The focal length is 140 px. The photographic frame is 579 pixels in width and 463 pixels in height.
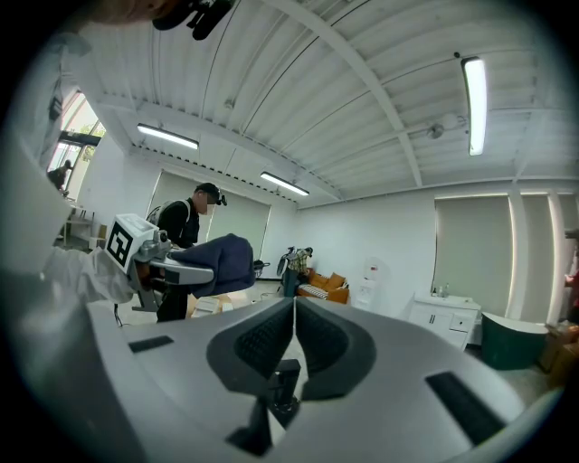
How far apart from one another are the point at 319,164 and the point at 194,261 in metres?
2.672

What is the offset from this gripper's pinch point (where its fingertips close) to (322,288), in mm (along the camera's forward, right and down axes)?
(3033, 657, 1333)

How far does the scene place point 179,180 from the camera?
2974 mm

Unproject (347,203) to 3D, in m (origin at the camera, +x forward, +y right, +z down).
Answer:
(3.440, 1.376, -0.738)

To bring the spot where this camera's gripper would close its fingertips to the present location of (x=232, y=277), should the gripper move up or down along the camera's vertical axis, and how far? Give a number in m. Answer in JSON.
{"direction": "down", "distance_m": 0.029}

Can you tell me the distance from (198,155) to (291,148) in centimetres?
228.7

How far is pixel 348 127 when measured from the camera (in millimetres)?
1469

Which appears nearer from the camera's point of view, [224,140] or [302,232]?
[224,140]

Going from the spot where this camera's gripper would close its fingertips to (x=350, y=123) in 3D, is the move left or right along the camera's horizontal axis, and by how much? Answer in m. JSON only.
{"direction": "right", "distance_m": 0.704}

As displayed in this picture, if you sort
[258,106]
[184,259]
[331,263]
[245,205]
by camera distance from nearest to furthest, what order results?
[184,259] → [258,106] → [331,263] → [245,205]

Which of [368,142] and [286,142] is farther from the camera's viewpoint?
[286,142]

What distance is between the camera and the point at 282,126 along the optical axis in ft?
5.414

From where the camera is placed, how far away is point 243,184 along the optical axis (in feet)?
12.616

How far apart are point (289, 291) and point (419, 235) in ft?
10.014

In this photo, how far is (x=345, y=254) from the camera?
316.8 cm

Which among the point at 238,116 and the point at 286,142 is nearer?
the point at 238,116

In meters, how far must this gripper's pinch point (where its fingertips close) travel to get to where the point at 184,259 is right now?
0.191

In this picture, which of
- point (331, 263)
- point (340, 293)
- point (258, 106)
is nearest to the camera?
point (258, 106)

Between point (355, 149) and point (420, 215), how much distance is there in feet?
5.720

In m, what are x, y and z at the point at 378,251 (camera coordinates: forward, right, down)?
(2.560, 1.712, 0.433)

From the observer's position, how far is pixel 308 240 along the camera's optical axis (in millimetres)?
4250

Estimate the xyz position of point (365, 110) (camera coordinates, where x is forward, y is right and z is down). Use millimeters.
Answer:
(1160, 805, -1380)

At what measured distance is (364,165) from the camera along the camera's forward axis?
7.088 ft

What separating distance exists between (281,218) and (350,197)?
243.4cm

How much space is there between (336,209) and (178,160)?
4518 millimetres

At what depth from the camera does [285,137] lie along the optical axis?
1888 millimetres

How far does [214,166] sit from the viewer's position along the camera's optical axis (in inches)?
119.97
